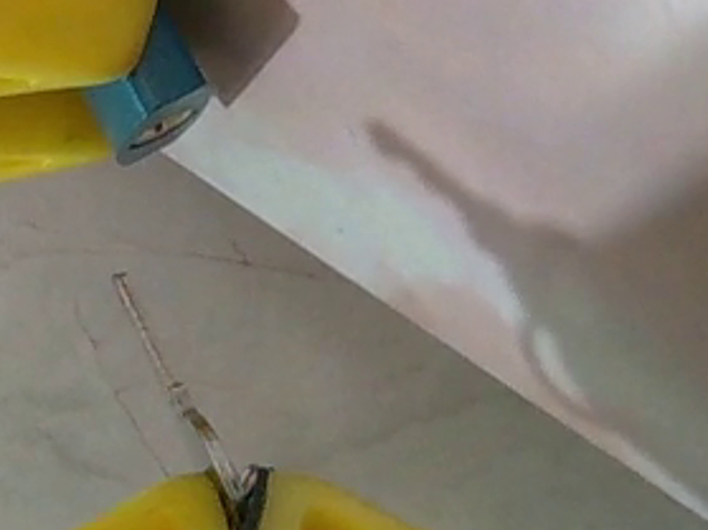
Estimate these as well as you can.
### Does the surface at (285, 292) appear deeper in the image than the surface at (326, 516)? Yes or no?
yes

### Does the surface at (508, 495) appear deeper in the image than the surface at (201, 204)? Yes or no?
no

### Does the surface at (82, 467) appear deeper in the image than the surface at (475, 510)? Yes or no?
yes

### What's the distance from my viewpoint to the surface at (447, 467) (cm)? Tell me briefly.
The distance from the camera to the surface at (447, 467) is 18.2 centimetres.

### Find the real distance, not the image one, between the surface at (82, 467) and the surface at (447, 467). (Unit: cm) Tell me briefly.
distance from the surface at (82, 467) to the surface at (447, 467) is roughly 7.9 centimetres

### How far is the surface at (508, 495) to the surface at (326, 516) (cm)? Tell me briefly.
Measured in 3D, the distance from the surface at (508, 495) to the surface at (326, 516) is 9.6 centimetres.

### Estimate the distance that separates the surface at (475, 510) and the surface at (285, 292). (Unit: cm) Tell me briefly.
As the crow flies, the surface at (475, 510) to the surface at (285, 292) is 6.0 centimetres.

